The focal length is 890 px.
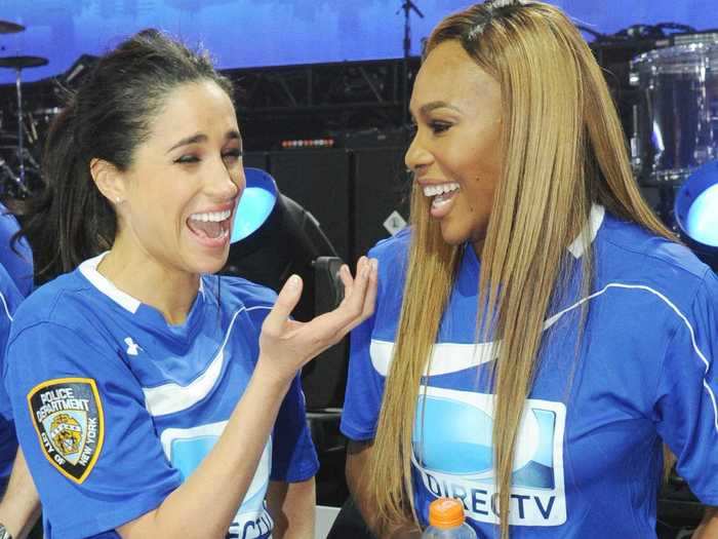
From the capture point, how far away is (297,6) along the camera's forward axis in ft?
19.8

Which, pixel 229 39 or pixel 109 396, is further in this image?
pixel 229 39

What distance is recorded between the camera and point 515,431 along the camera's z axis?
1.27 m

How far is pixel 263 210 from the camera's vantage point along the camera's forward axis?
252 cm

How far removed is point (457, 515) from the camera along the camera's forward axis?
3.55 ft

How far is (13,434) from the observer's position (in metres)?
1.74

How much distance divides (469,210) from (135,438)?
0.57 m

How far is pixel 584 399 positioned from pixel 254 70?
16.2ft

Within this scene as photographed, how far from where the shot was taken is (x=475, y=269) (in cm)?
142

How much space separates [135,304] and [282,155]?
3343 millimetres

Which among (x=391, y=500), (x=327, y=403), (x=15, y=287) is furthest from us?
(x=327, y=403)

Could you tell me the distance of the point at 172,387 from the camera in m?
1.29

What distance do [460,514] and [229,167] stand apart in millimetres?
634

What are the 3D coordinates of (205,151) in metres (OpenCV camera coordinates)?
(-0.23, -0.18, 1.32)

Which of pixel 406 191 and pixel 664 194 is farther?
pixel 664 194

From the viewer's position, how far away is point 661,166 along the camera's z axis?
172 inches

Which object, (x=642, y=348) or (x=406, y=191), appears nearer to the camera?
(x=642, y=348)

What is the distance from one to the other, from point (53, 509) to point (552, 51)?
0.93m

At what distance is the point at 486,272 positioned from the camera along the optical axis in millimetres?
1323

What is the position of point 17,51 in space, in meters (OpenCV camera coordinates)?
(-2.57, -1.64, 6.67)

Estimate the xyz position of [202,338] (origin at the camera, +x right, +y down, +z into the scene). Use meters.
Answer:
(-0.25, 0.11, 1.40)

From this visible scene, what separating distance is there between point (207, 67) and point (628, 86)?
3769 millimetres

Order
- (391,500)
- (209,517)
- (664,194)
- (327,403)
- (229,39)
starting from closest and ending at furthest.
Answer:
(209,517) < (391,500) < (327,403) < (664,194) < (229,39)
